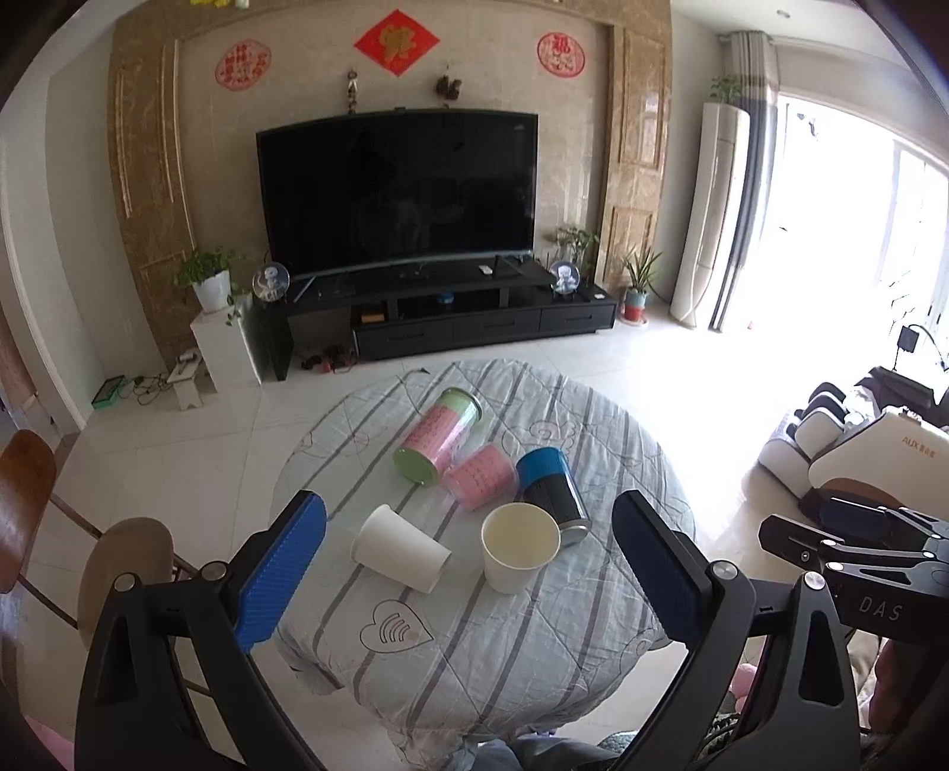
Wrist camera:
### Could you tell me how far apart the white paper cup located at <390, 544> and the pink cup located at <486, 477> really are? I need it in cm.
about 13.7 cm

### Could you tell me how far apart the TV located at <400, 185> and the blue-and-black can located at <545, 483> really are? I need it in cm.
about 167.5 cm

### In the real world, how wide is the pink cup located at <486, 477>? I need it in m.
about 0.080 m

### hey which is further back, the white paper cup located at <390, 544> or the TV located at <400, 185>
the TV

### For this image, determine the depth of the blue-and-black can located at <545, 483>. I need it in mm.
about 393 mm

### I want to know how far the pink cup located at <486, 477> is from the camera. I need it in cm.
about 41.2 cm

